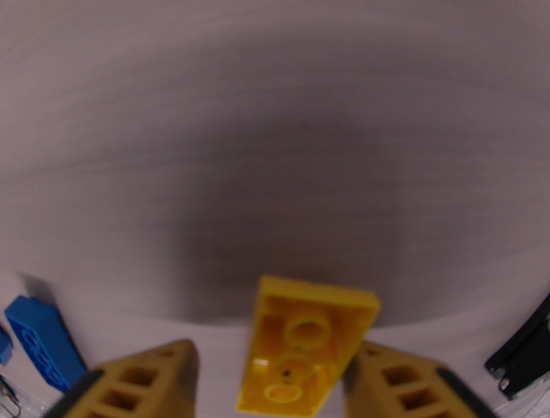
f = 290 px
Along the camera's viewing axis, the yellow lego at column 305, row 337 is 7 centimetres out.
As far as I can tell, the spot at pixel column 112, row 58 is 7 centimetres from the camera.
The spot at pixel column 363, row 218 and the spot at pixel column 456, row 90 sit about 5 centimetres from each other.
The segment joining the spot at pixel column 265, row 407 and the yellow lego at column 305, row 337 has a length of 4 centimetres.
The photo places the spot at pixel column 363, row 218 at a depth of 8 centimetres.
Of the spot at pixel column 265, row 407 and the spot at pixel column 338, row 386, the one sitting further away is the spot at pixel column 338, row 386.
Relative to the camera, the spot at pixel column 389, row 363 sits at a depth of 7 centimetres.
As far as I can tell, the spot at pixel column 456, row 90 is 7 centimetres from the camera.
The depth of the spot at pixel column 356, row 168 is 8 centimetres.
